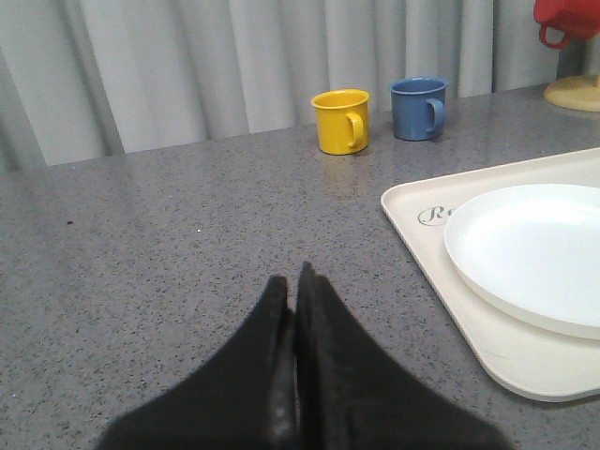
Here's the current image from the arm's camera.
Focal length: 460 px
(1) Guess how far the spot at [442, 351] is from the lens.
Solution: 30.1 cm
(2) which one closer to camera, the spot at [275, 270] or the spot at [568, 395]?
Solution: the spot at [568, 395]
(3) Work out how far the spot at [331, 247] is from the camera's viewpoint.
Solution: 42.0 cm
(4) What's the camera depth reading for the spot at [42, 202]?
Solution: 59.9 cm
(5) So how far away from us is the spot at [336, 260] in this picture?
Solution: 40.3 cm
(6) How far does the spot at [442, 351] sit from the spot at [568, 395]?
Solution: 7.3 cm
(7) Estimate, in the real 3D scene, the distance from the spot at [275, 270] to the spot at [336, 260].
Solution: 5.4 cm
